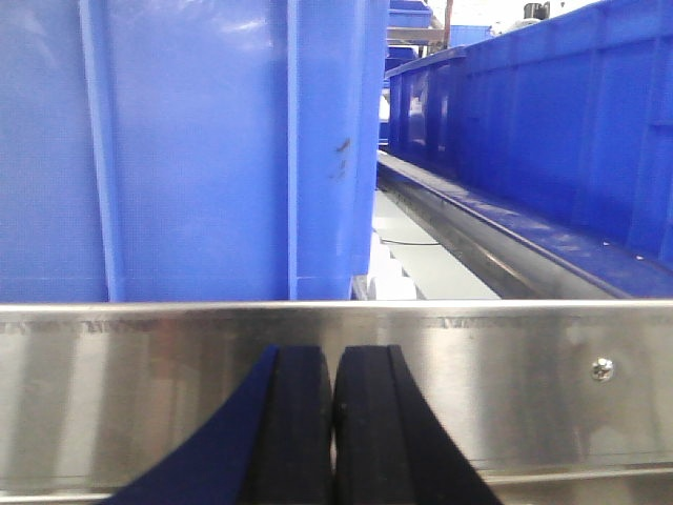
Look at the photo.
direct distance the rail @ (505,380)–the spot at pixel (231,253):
121 mm.
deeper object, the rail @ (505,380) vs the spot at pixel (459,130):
The spot at pixel (459,130).
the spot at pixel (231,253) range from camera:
215 mm.
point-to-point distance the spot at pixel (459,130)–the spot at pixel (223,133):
455 mm.
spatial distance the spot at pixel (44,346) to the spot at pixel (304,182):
116 mm.
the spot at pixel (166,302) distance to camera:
202 mm.
